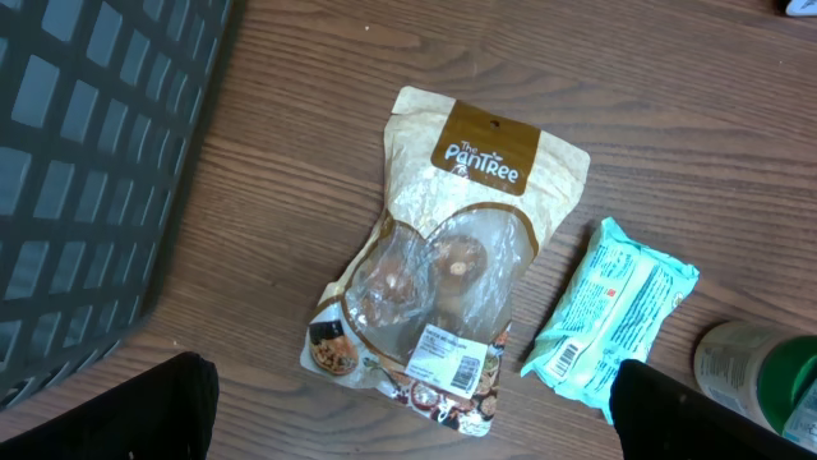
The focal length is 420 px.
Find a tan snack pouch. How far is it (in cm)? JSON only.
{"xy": [406, 334], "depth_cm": 28.3}
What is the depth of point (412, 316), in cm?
28.4
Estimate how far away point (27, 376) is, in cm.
19.0
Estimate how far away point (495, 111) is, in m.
0.323
